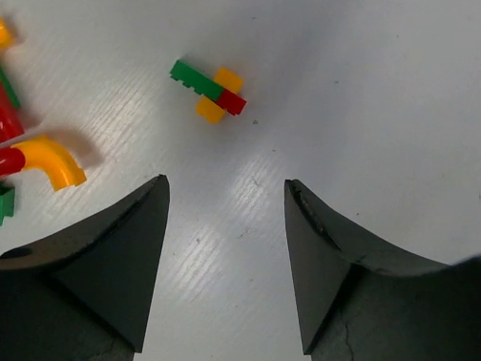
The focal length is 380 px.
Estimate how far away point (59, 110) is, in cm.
22.5
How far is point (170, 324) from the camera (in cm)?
26.0
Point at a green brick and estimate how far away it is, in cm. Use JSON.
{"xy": [182, 73], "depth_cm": 21.6}
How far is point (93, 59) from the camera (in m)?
0.223
